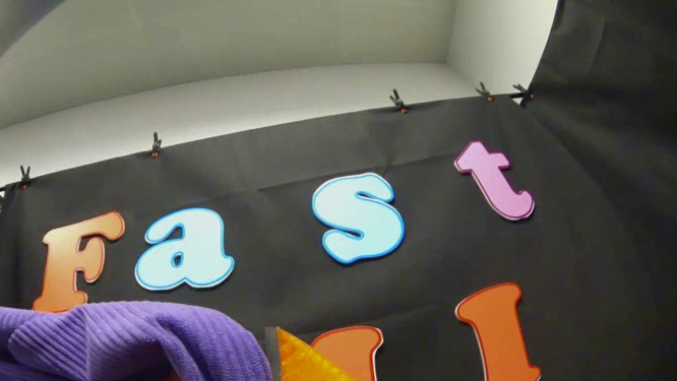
**Question:** Camera distance of the surface at 217,90?
**Answer:** 5.8 ft

**Question:** Between the surface at 77,252 and the surface at 446,76, what's closest to the camera?
**Answer:** the surface at 77,252

**Question:** quick q: the surface at 52,107 farther from cam than the surface at 443,228? Yes or no?
**Answer:** yes

